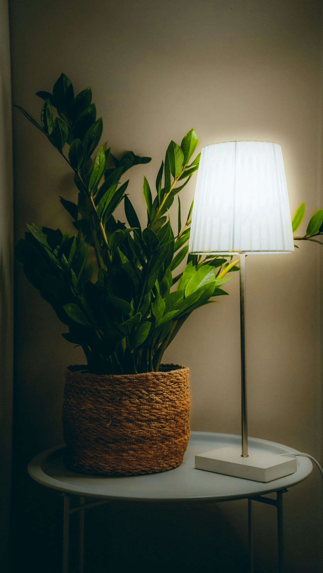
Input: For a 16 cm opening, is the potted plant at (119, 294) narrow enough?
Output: No
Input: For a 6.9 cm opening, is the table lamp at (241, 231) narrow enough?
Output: No
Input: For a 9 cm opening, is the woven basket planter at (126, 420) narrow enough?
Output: No
